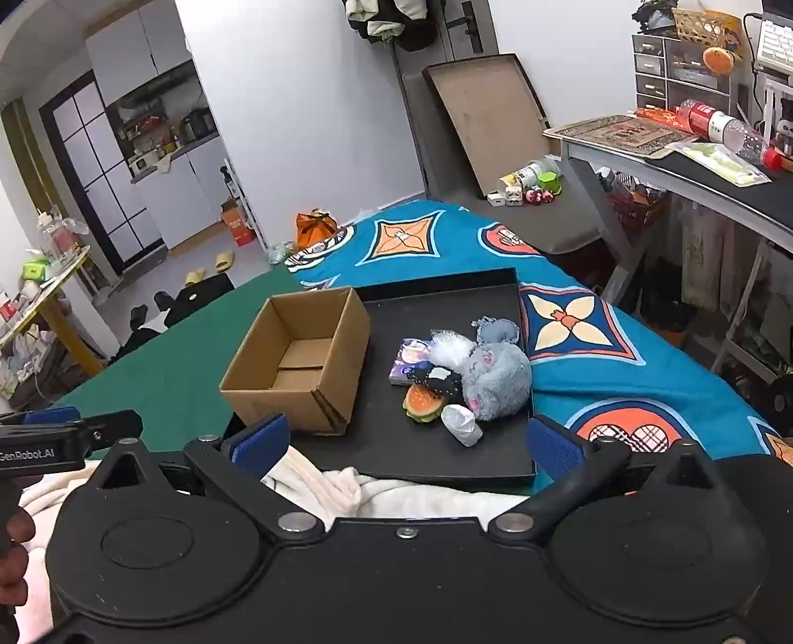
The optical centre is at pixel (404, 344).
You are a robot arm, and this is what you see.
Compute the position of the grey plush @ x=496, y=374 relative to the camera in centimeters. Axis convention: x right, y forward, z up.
[10.0, 40.1, -5.4]
